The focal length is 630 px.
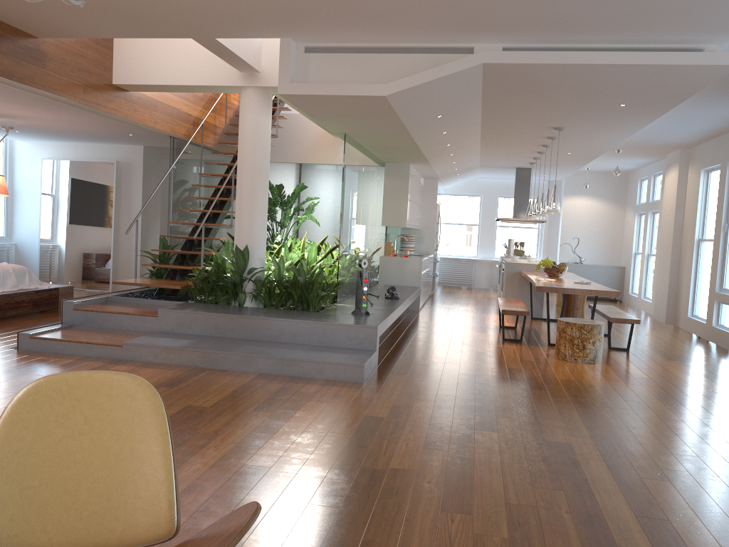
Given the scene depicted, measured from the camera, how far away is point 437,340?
7.18 meters

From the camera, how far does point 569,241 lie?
13.8 metres

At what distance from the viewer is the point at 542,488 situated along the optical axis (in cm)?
310

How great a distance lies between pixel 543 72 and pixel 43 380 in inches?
170

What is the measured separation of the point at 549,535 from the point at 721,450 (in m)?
1.86

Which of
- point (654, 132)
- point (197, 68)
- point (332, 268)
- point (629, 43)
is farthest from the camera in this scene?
point (654, 132)

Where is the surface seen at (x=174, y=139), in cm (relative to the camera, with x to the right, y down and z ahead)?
(-246, -173, 818)

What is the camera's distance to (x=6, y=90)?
601cm

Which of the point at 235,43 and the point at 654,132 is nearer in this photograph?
the point at 235,43

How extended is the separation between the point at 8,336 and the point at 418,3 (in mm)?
4890

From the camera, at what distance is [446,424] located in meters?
4.04

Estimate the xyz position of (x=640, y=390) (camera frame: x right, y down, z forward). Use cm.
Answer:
(231, 98, 528)

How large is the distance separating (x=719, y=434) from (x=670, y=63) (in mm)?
2617

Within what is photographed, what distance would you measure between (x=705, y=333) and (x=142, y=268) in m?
8.39

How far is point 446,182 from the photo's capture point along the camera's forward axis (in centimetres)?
1328

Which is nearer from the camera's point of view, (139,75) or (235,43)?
(235,43)

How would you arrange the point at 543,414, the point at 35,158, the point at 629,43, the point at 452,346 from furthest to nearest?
the point at 35,158 → the point at 452,346 → the point at 629,43 → the point at 543,414

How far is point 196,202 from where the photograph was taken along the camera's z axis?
8933 millimetres

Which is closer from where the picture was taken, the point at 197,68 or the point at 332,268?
the point at 197,68

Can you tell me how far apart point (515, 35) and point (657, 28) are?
37.9 inches

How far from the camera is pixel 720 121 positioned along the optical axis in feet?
24.3

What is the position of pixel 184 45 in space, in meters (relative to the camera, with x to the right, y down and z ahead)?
(-1.82, -2.30, 6.38)

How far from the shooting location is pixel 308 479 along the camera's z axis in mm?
3049
